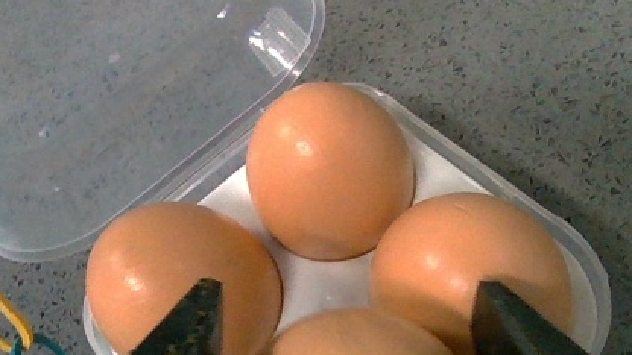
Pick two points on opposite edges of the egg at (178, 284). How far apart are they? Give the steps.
Real size ≈ 4.3 cm
Endpoints: (87, 264), (279, 307)
Size in the image = √((279 − 87)² + (307 − 264)²) = 197 px
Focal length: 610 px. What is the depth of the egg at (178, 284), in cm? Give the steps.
Distance from the camera = focal length × real size / size in the image = 610 × 4.3 / 197 = 13.3 cm
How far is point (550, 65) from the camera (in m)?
0.196
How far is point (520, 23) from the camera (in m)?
0.211
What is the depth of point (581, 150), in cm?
17.6
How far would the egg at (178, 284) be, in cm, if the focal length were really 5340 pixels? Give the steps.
Distance from the camera = focal length × real size / size in the image = 5340 × 4.3 / 197 = 116.6 cm
